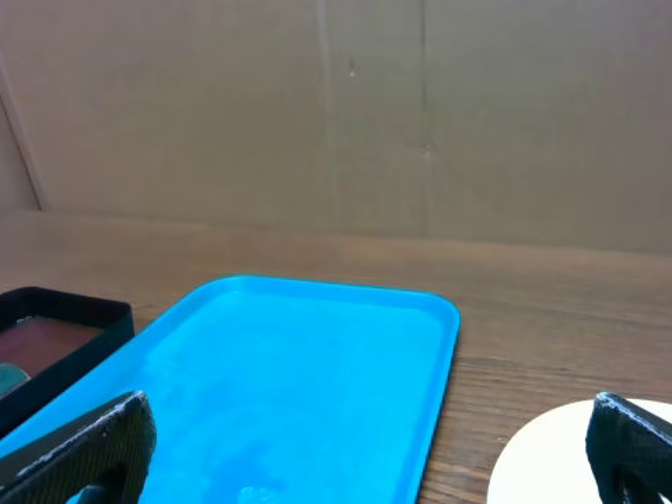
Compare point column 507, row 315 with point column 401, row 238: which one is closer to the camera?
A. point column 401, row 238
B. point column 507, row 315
B.
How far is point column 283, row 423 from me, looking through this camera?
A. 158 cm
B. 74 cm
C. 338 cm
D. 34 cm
D.
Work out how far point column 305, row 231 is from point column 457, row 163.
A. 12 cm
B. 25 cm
B.
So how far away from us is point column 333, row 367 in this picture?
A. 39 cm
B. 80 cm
A.
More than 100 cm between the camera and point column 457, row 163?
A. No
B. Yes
A.
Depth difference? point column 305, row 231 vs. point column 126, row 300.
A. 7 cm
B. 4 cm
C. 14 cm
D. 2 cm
C.
